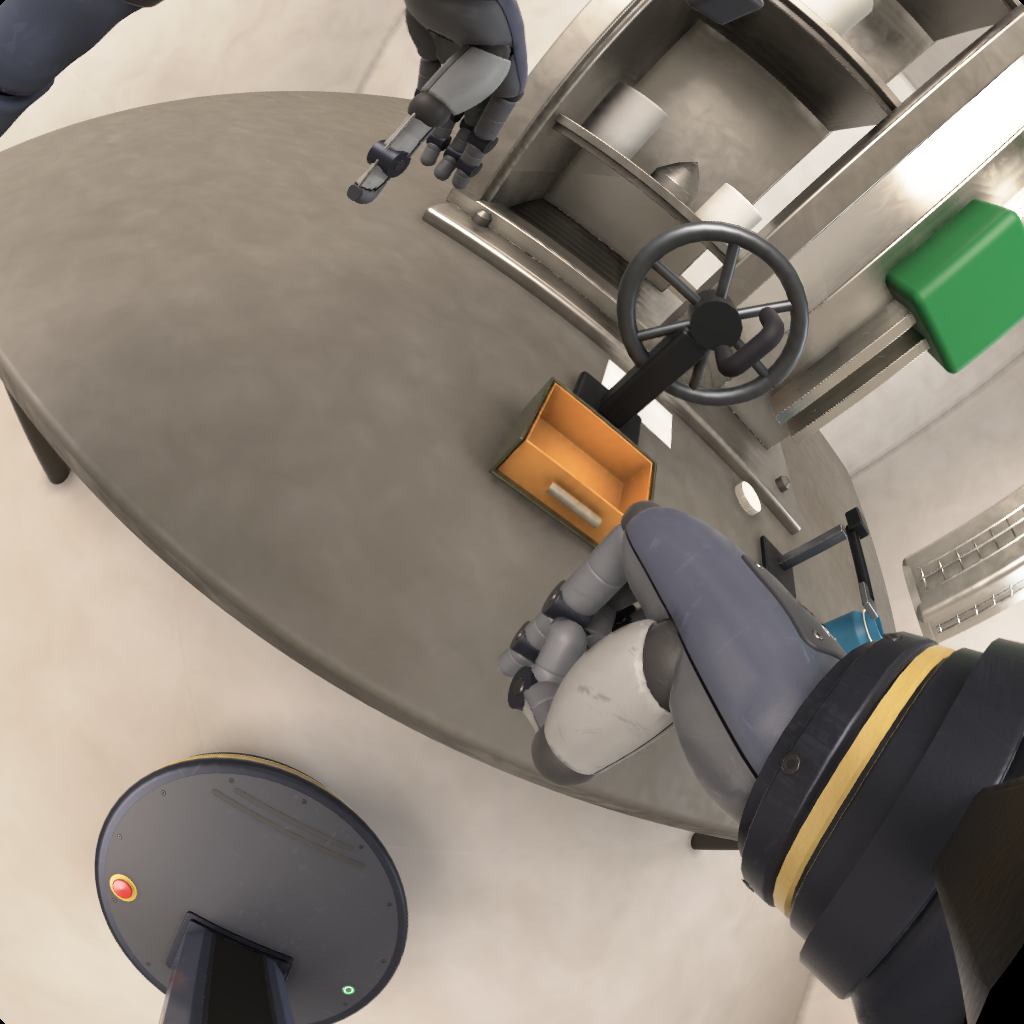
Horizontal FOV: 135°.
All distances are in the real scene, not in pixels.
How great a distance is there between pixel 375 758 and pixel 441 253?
979 mm

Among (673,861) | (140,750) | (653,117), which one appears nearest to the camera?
(653,117)

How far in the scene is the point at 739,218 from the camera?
1.749 ft

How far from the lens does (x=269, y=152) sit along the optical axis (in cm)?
43.5

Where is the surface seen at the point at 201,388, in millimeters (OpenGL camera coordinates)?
(-221, 88, -246)

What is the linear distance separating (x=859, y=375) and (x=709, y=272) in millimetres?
2621

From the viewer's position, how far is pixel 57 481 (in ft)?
2.086

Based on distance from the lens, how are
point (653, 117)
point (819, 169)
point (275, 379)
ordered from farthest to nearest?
1. point (819, 169)
2. point (653, 117)
3. point (275, 379)

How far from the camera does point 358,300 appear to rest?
1.229ft

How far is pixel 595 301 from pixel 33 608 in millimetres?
1296

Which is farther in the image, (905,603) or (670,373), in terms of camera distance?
(905,603)

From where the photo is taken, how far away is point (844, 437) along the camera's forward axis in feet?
9.763

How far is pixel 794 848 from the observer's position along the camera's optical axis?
4.0cm

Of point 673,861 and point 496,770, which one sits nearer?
point 496,770

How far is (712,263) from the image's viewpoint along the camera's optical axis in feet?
8.227

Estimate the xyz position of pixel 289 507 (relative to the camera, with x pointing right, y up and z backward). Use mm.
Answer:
(-141, 3, -250)

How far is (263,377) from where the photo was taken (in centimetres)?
28.0

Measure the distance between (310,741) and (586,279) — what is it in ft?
3.365

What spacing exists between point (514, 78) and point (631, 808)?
501mm

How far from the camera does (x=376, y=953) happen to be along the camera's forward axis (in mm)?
421

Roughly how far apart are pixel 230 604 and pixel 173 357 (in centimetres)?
19.3

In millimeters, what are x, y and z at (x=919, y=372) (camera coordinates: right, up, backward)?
(3309, 1133, -2287)

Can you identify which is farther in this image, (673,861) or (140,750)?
(673,861)
